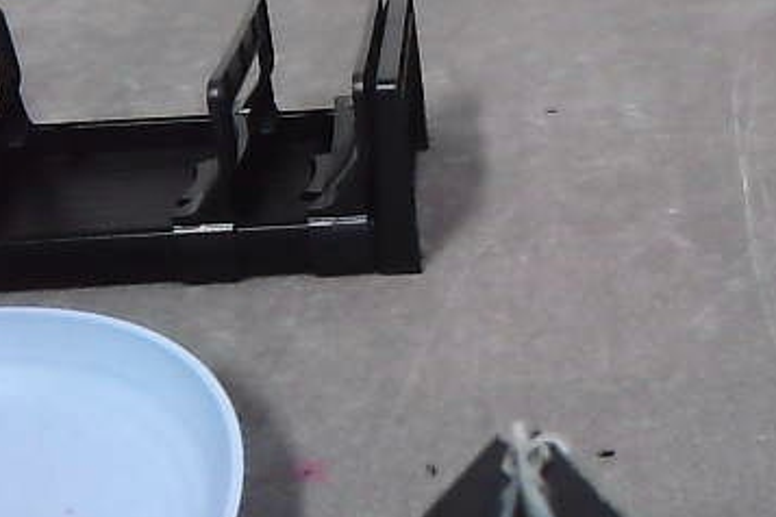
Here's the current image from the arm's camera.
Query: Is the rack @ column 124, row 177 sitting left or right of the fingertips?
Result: Left.
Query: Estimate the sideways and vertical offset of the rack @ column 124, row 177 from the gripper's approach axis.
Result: 17.7 cm left, 4.5 cm down.
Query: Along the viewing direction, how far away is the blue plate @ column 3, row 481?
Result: About 29.1 cm.
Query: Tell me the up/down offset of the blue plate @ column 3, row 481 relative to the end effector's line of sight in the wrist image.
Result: 9.1 cm down.
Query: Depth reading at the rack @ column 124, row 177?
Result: About 43.2 cm.
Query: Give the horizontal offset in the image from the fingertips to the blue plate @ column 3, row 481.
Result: 15.5 cm left.
